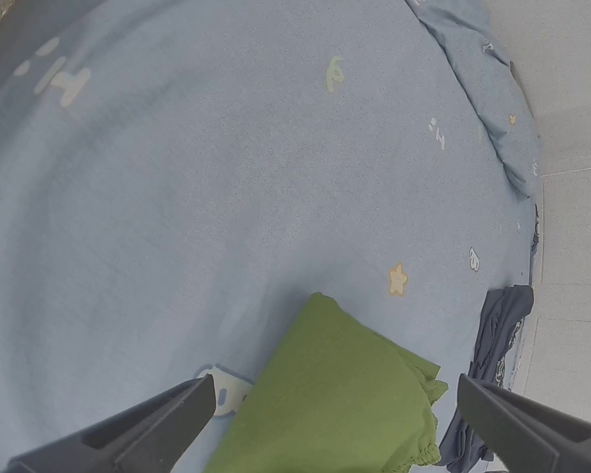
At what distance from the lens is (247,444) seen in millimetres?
137

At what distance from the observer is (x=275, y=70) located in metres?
0.203

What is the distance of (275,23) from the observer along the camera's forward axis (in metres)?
0.204

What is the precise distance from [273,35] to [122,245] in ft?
0.673

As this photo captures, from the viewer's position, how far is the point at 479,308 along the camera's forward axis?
0.405 m

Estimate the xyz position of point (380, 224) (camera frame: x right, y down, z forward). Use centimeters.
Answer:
(8.6, -1.3, 26.0)

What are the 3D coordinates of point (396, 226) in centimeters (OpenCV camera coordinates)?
(11.0, -1.2, 27.5)

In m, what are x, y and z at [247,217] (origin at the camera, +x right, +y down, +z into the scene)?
(-0.034, -0.013, 0.184)

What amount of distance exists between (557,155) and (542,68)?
0.543m

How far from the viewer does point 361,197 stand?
247mm

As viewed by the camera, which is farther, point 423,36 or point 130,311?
point 423,36

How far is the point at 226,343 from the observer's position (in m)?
0.168

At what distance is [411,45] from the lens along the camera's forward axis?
1.114 feet

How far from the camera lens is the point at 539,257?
719mm

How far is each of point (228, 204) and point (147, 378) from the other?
121 millimetres

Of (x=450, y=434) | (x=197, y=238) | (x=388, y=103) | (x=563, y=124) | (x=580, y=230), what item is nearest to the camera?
(x=197, y=238)

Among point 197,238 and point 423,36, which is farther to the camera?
point 423,36

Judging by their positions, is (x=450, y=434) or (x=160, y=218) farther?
(x=450, y=434)

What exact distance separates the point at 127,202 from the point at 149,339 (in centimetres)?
8.0

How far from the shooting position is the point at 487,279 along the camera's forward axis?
437mm

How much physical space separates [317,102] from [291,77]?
0.105 ft

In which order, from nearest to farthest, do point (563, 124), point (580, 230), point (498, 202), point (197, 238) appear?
point (197, 238) < point (498, 202) < point (580, 230) < point (563, 124)

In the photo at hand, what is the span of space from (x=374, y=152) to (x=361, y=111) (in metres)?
0.046
